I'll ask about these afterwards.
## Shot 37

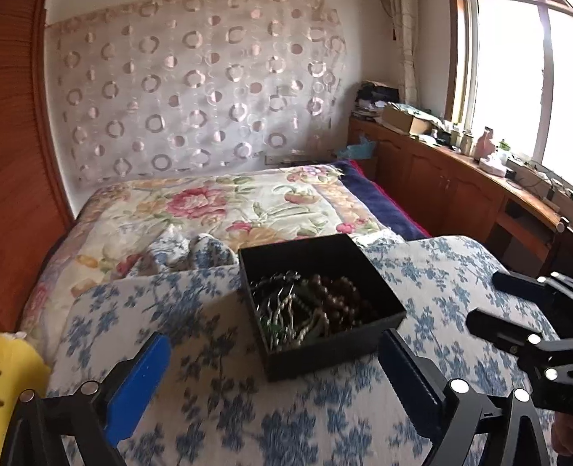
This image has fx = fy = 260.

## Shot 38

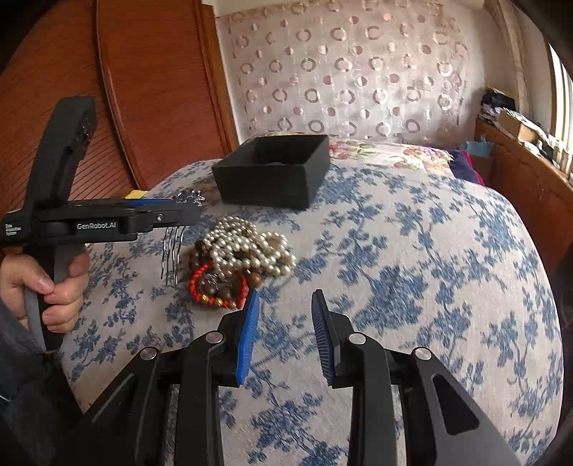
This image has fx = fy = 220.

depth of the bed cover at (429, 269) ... 6.6 inches
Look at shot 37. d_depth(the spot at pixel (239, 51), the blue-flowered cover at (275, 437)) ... 55.7 inches
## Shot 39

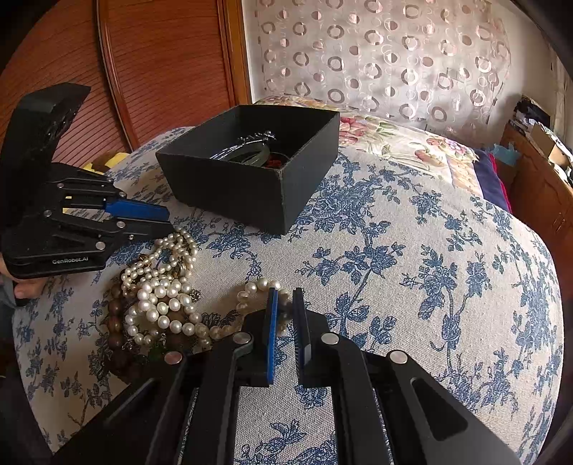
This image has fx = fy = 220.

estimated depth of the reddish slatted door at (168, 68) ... 26.4 inches
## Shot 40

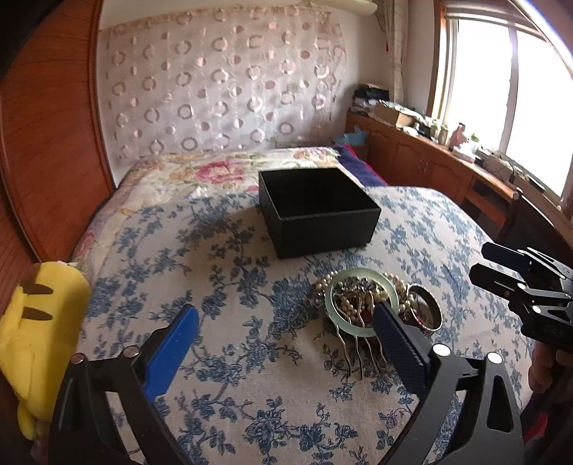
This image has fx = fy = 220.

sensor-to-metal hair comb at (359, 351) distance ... 6.8 inches
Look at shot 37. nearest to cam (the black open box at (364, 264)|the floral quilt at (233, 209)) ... the black open box
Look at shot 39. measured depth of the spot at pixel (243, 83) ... 70.2 inches
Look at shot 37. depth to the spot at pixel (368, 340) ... 8.1 inches
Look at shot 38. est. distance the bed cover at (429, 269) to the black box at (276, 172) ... 7.4 inches
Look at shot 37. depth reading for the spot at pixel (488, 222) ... 41.5 inches
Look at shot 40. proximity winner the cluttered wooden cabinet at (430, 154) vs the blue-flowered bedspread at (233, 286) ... the blue-flowered bedspread
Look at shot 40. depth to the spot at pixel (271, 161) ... 48.9 inches
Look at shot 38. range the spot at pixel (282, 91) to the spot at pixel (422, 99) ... 52.8 inches
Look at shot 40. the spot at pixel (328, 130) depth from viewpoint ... 80.6 inches
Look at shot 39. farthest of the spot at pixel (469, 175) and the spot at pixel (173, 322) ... the spot at pixel (469, 175)
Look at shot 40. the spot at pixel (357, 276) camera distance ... 8.2 inches
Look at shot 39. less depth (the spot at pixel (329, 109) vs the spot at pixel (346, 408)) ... the spot at pixel (346, 408)
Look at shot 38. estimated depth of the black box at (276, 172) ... 9.4 inches
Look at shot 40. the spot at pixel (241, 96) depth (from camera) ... 65.1 inches
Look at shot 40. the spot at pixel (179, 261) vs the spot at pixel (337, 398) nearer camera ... the spot at pixel (337, 398)
